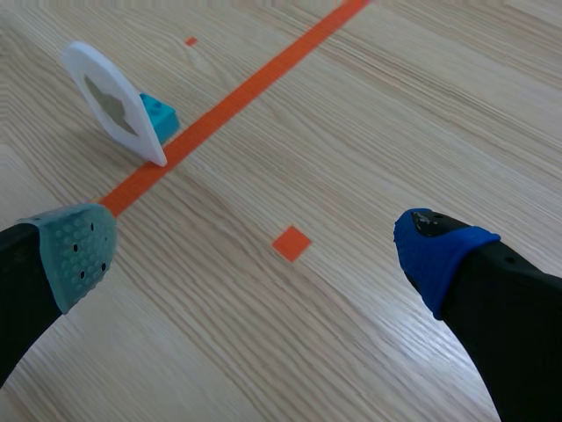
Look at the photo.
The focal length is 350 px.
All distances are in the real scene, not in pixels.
Operator: I want to know how far the spot at (175,240) is from the spot at (356,395).
Robot: About 14.5 cm, straight-line.
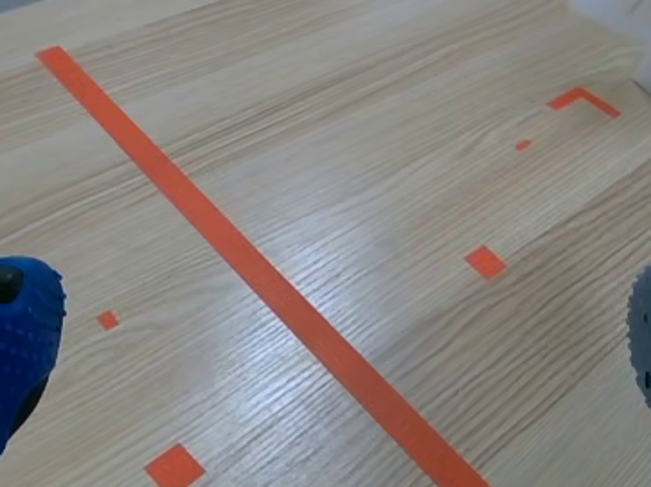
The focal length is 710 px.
Operator: I want to know how far the spot at (403,482) is from the spot at (526,482).
Robot: About 5.8 cm, straight-line.
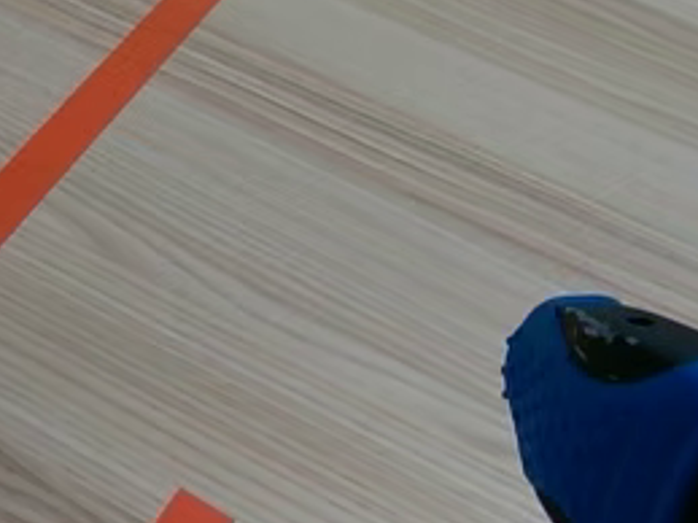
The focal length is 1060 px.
Operator: I want to know how far the spot at (63,181) is from the spot at (133,171).
Robot: About 2.6 cm, straight-line.
